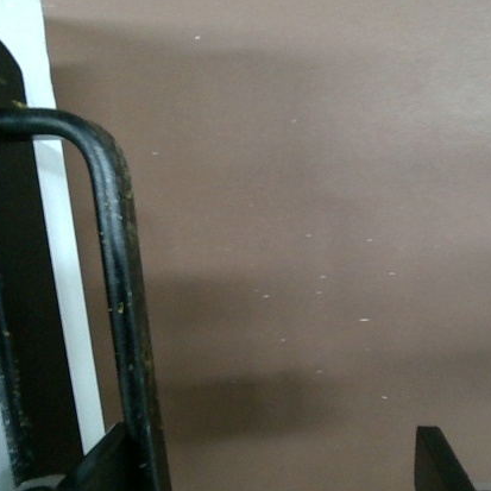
Question: Which way and how far, horizontally and vertically, to line the fingers up with the handle bar seen at column 120, row 285?
A. right: 43mm, up: 63mm B. left: 43mm, down: 63mm C. left: 43mm, up: 63mm D. right: 43mm, down: 63mm
Answer: C.

Question: i need the depth for the handle bar seen at column 120, row 285
A. 129mm B. 215mm C. 358mm
Answer: A.

